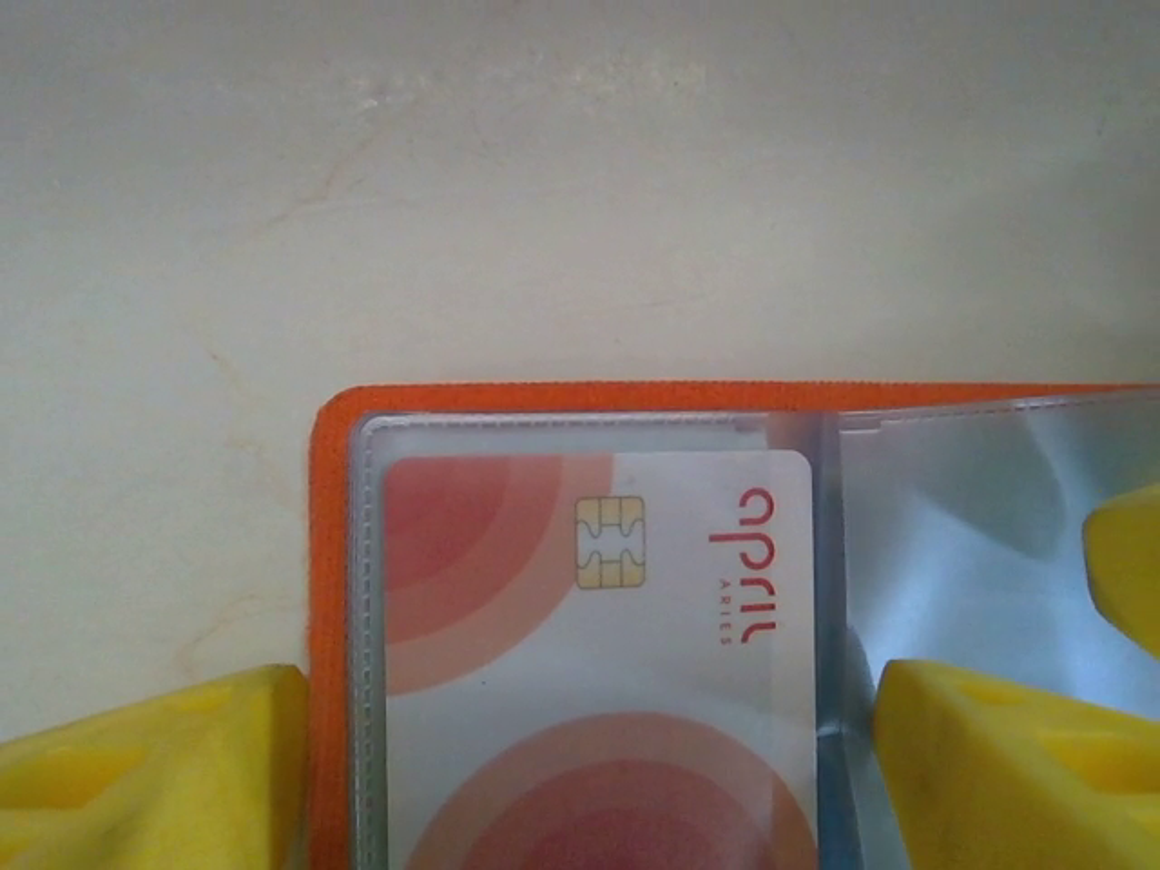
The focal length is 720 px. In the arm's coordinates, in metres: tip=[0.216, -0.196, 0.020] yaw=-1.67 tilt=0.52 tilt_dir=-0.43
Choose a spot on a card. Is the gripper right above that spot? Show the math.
Card: at (602, 611)
Going straight down, the gripper lands at: (592, 699)
Error right in the image ~ 0.001 m
Error up in the image ~ 0.011 m
Image right, in the arm's axes = (cos(yaw), sin(yaw)) = (cos(-1.67), sin(-1.67)) = (-0.099, -0.995)
Image up, in the arm's axes = (-sin(yaw), cos(yaw)) = (0.995, -0.099)
Move = error right * image right + error up * image up = 0.001 * (-0.099, -0.995) + 0.011 * (0.995, -0.099) = (0.011, -0.002) m
New position = tip + move = (0.216, -0.196) + (0.011, -0.002) = (0.227, -0.198) m
Distance to move = sqrt(0.011**2 + (-0.002)**2) = 0.011 m
Lined up (within 0.02 m)? 0.011 < 0.02, so yes
